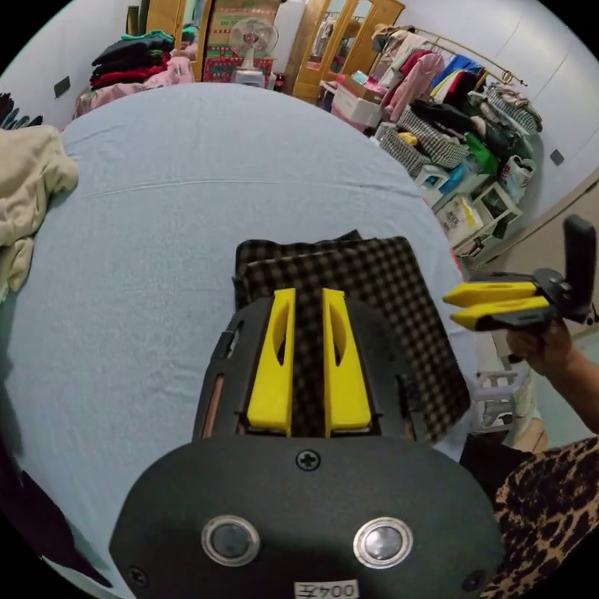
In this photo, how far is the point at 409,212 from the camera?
44.0 cm

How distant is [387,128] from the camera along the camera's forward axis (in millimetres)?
1228

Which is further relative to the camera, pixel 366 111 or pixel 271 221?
pixel 366 111

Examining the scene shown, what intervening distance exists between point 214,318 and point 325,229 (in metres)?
0.23

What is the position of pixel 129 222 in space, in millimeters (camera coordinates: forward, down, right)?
(265, -123, -277)

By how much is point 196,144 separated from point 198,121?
0.13m

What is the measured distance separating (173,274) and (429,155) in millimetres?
1700

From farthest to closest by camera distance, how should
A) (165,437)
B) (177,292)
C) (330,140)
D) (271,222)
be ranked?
(330,140)
(271,222)
(177,292)
(165,437)

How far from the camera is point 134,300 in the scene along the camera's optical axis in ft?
0.76

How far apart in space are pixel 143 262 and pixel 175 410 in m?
0.20

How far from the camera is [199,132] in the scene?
377 millimetres

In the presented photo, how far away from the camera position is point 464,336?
0.35 m

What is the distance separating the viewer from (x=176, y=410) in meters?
0.20

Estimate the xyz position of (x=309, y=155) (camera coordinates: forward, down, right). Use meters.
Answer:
(0.423, -0.331, 0.020)

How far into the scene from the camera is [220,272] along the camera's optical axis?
277mm

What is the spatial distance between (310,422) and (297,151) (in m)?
0.52

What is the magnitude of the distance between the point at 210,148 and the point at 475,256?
252.8 centimetres

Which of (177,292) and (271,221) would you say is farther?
(271,221)

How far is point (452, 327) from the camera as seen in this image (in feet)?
1.13

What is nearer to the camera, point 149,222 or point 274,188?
point 149,222

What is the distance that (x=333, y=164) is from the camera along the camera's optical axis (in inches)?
16.96

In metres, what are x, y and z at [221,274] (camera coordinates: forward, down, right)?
(0.277, -0.034, -0.106)

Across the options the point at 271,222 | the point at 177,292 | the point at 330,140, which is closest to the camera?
the point at 177,292
